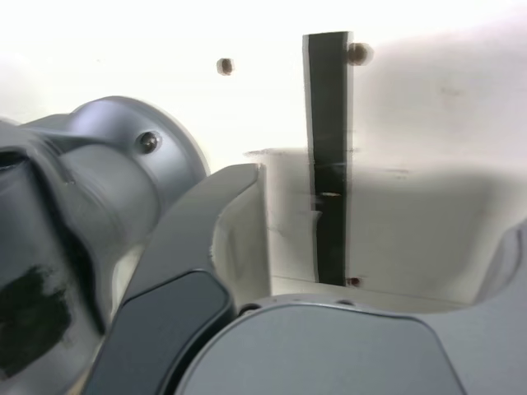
Before the grasp: does the strip at (328,157) fit within a 0.97 cm grip aperture?
Nope.

